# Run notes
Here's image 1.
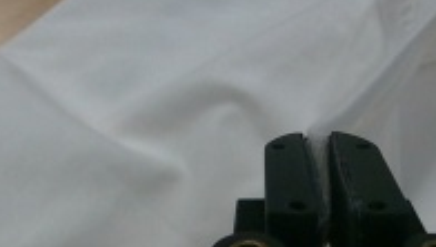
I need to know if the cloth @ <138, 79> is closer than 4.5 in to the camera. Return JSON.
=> {"value": false}
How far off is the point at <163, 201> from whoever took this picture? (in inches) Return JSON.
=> {"value_in": 5.9}
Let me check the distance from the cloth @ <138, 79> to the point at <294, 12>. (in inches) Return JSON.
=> {"value_in": 2.8}
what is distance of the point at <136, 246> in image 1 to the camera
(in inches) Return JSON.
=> {"value_in": 5.4}
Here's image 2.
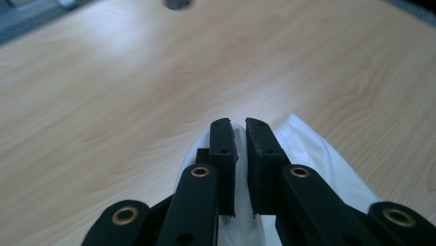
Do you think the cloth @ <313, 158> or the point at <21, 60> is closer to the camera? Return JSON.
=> {"value": "cloth @ <313, 158>"}
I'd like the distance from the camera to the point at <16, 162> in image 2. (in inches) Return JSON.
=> {"value_in": 9.6}
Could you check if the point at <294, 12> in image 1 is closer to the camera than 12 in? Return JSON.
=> {"value": true}
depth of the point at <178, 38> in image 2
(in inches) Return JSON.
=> {"value_in": 12.7}
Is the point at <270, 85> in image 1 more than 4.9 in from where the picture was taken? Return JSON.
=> {"value": true}
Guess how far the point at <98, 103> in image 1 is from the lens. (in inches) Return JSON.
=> {"value_in": 7.5}
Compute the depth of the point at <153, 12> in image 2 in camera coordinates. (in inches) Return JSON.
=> {"value_in": 13.7}
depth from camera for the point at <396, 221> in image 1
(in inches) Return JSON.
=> {"value_in": 2.8}
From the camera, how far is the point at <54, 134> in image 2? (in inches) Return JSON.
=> {"value_in": 10.1}
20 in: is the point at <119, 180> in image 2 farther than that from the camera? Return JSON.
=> {"value": false}
